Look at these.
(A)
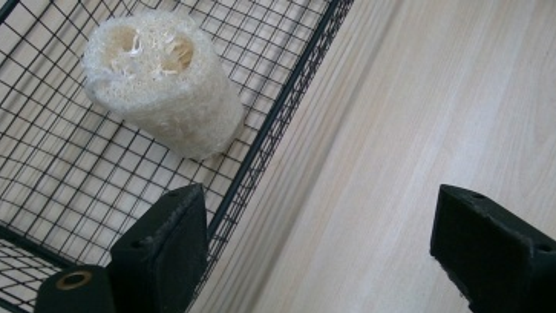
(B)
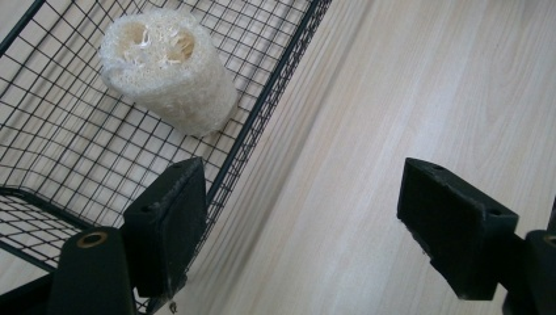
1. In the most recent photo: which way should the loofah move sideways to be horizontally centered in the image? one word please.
Right
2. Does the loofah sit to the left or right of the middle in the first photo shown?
Left
